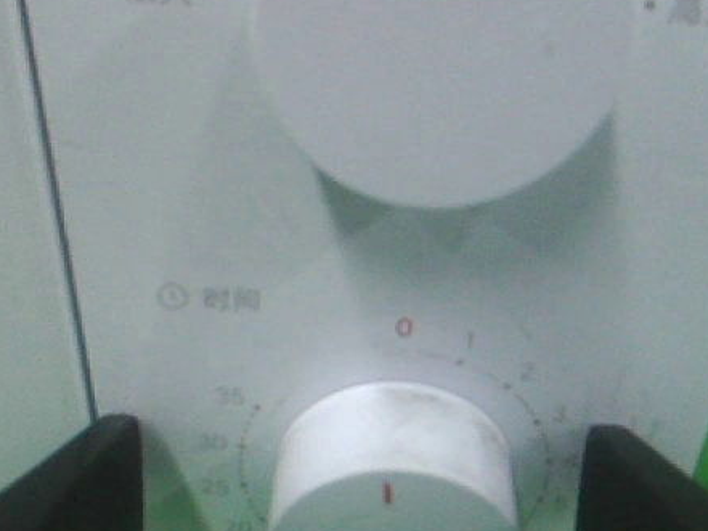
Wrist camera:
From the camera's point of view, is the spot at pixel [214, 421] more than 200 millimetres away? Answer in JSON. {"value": false}
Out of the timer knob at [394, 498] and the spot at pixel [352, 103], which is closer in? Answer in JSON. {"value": "spot at pixel [352, 103]"}
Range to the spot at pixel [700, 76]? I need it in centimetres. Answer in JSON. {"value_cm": 9.2}
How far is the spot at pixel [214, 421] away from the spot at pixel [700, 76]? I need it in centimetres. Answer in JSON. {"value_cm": 8.0}
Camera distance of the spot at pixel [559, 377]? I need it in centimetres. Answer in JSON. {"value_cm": 11.4}
